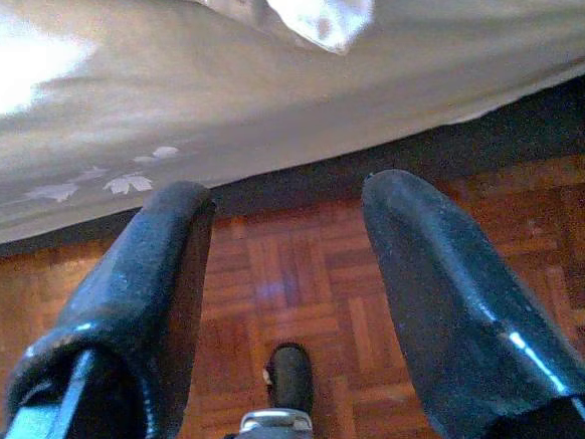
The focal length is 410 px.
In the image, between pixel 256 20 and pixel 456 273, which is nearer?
pixel 456 273

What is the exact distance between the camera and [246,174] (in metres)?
0.410

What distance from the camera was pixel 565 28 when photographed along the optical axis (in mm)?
271

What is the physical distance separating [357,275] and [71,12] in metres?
0.548

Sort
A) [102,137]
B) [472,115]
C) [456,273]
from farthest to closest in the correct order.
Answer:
[472,115] → [102,137] → [456,273]

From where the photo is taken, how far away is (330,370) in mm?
687

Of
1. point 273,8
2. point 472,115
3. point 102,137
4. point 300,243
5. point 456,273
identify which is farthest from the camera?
point 300,243

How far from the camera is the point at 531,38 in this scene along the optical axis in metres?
0.274

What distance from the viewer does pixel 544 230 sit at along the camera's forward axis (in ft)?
2.297

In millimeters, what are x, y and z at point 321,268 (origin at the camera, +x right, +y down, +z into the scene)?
(49, 85, 689)

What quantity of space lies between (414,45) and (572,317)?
0.664 m

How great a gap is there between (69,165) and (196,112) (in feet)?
0.380

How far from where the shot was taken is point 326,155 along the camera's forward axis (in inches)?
15.69

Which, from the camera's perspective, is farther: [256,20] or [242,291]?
[242,291]

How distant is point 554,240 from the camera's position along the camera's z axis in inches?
27.52

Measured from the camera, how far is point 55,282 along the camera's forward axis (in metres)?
0.714

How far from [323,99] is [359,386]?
551mm

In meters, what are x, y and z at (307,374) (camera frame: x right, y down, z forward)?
(0.023, 0.251, 0.648)

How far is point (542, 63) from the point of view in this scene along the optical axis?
311mm

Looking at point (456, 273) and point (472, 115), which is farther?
point (472, 115)

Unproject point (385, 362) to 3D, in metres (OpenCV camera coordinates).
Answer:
(0.157, 0.243, 0.680)

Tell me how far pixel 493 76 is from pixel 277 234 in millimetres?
443

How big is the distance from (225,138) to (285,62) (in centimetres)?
8.4
